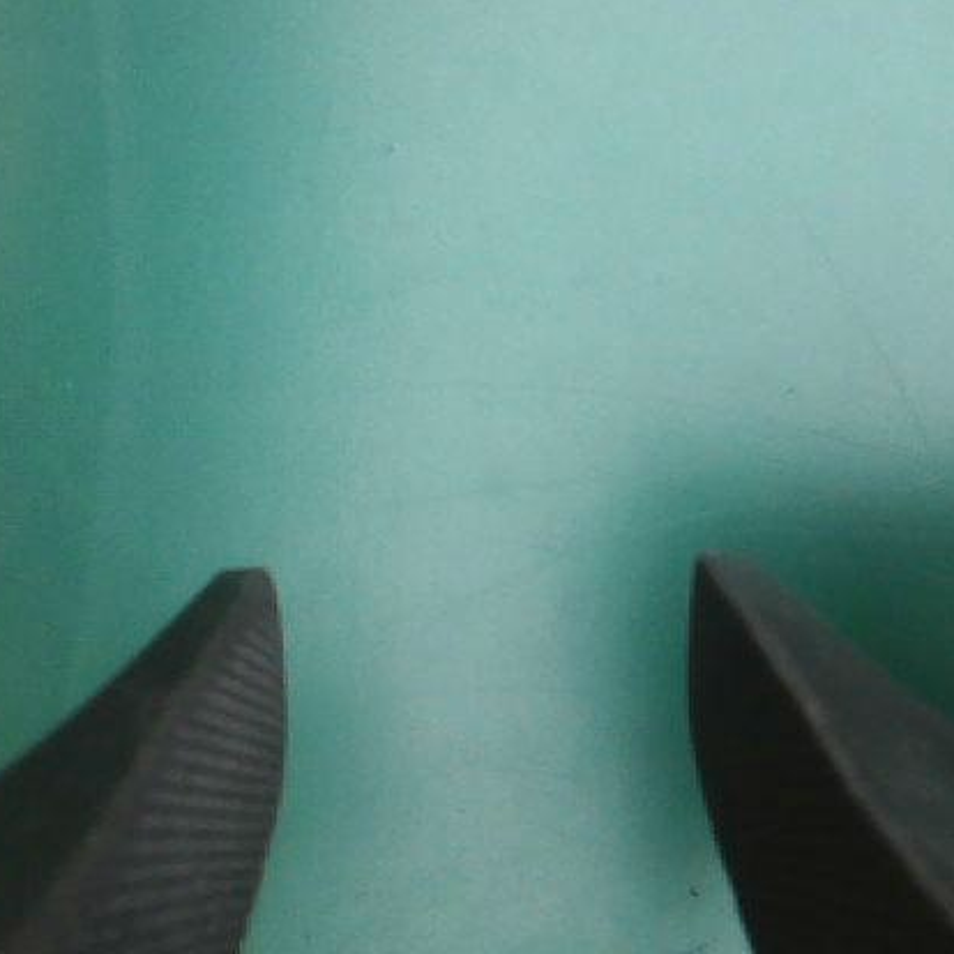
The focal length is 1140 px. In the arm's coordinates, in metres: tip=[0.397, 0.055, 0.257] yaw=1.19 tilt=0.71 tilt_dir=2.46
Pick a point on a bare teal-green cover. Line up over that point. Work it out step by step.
Bare teal-green cover: pixel (508, 194)
Where the gripper would land: (305, 685)
Error right in the picture ~ 0.059 m
Error up in the picture ~ 0.144 m
Picture right, in the arm's axes = (cos(yaw), sin(yaw)) = (cos(1.19), sin(1.19)) = (0.372, 0.928)
Picture up, in the arm's axes = (-sin(yaw), cos(yaw)) = (-0.928, 0.372)
Move = error right * picture right + error up * picture up = 0.059 * (0.372, 0.928) + 0.144 * (-0.928, 0.372) = (-0.112, 0.108) m
New position = tip + move = (0.397, 0.055) + (-0.112, 0.108) = (0.285, 0.163) m
Distance to move = sqrt((-0.112)**2 + 0.108**2) = 0.156 m
Lined up already (within 0.02 m)? 0.156 >= 0.02, so no
